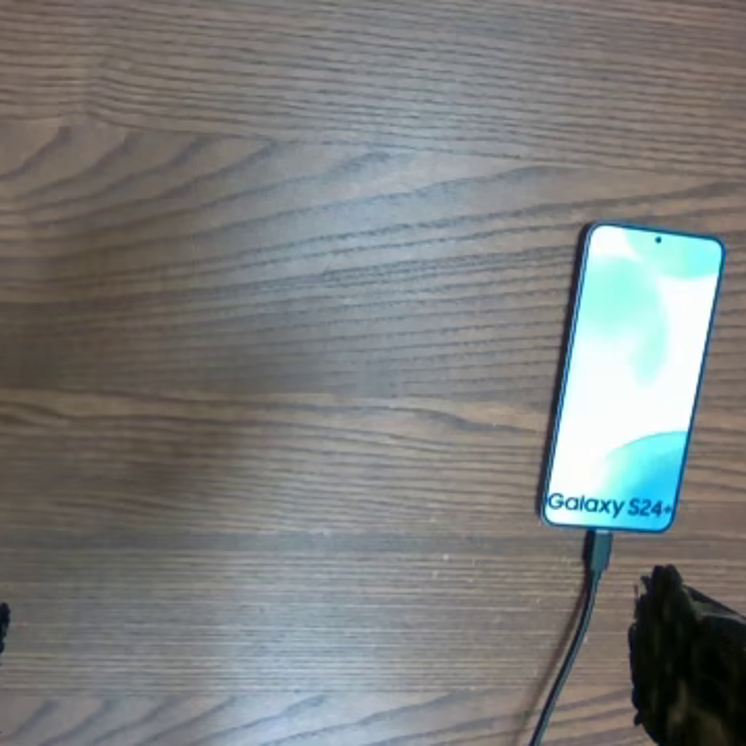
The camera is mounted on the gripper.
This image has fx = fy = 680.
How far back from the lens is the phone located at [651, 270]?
Somewhere near 33.6cm.
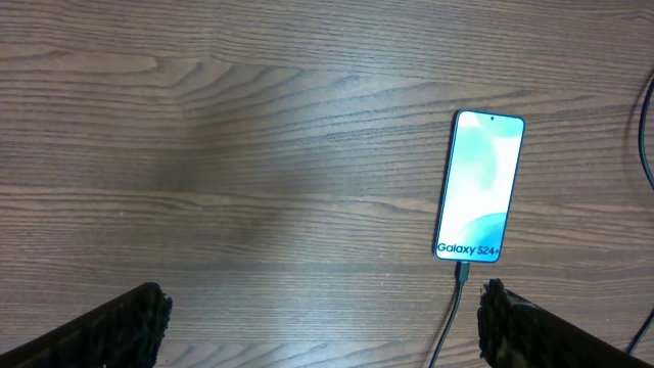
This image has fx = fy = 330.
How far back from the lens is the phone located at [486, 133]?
Somewhere near 33.6cm.
